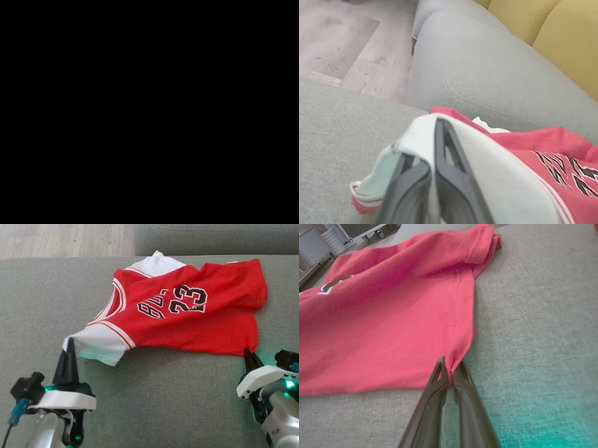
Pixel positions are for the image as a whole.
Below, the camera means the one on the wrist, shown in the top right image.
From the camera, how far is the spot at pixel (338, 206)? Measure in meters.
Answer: 0.210 metres or so.
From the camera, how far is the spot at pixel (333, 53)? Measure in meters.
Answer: 1.391 metres or so.
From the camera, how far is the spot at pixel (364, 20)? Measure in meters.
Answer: 2.073 metres or so.
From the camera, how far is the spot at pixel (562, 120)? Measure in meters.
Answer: 0.687 metres or so.
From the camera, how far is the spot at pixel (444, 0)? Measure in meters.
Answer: 1.923 metres or so.
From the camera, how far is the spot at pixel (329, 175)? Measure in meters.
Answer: 0.231 metres or so.
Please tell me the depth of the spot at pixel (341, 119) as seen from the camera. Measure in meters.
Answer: I'd estimate 0.307 metres.
